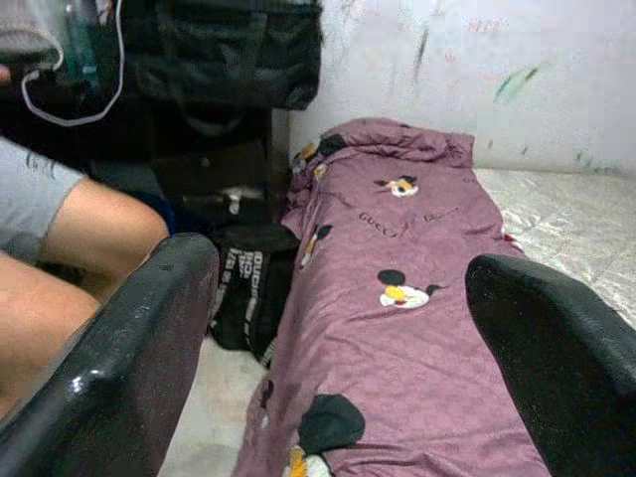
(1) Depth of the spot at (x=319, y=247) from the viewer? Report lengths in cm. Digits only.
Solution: 89.6
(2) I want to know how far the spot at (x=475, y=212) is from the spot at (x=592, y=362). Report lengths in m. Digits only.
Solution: 1.014
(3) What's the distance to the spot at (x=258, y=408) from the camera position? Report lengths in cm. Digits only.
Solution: 96.5
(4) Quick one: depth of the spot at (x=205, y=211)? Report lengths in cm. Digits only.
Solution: 110.8
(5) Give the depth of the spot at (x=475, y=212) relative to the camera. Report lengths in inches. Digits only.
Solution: 39.8
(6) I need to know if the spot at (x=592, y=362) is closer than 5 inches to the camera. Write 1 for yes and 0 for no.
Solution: 1
